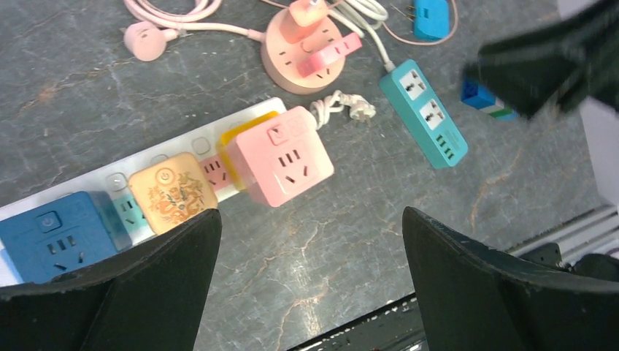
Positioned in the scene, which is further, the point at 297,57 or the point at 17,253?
the point at 297,57

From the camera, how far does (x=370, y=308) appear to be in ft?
1.366

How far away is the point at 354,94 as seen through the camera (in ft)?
1.405

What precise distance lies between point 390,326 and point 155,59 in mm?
438

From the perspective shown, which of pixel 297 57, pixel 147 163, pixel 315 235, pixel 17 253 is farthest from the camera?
pixel 315 235

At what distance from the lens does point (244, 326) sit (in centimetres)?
35.7

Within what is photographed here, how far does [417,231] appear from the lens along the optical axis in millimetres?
127

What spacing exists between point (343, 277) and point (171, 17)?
35.8 centimetres

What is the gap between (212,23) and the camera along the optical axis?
34.5 cm

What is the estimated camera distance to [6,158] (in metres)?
0.289

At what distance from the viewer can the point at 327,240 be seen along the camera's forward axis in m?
0.400

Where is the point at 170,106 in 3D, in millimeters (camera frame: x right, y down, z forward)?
(-157, -76, 343)

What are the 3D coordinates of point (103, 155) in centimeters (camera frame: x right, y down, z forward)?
(-21.4, -2.1, 31.7)

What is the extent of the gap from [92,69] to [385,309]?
44.8 cm

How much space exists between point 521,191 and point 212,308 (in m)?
0.519

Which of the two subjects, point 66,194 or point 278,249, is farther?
point 278,249

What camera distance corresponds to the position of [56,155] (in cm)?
30.3

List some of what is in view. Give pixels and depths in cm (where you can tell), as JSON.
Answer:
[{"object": "table", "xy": [380, 220], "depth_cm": 43.1}, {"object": "tan plug", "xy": [171, 191], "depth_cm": 25.6}, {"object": "pink plug", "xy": [281, 164], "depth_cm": 23.2}, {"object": "white power strip", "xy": [249, 116]}, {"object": "round pink socket", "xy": [292, 66], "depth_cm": 36.6}, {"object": "blue plug", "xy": [55, 234], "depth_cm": 22.7}]
